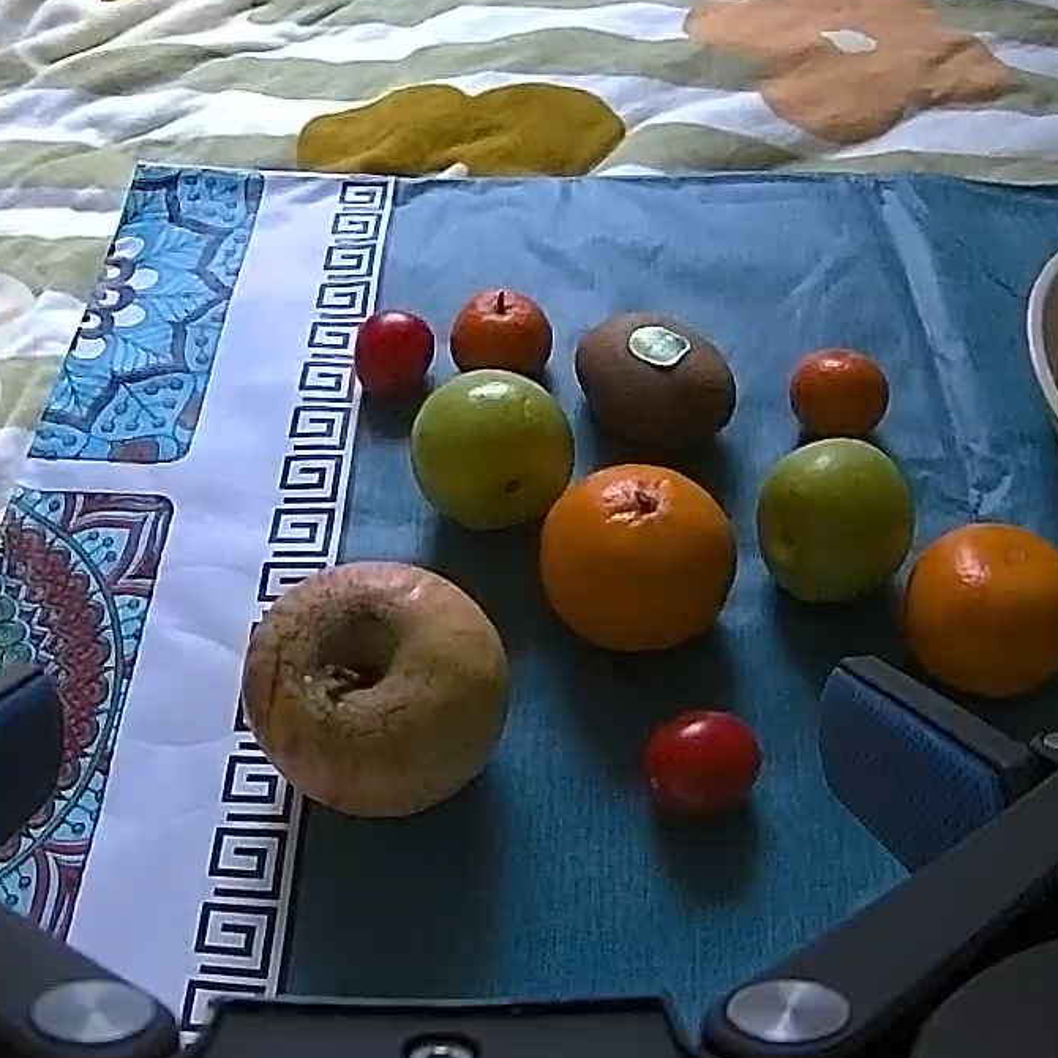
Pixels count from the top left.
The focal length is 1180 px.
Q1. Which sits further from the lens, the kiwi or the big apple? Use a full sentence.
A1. Measured from the camera, the farther of the big apple and the kiwi is the kiwi.

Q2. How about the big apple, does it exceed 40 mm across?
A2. yep

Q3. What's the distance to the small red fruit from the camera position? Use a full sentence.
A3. The camera is separated from the small red fruit by 318 mm.

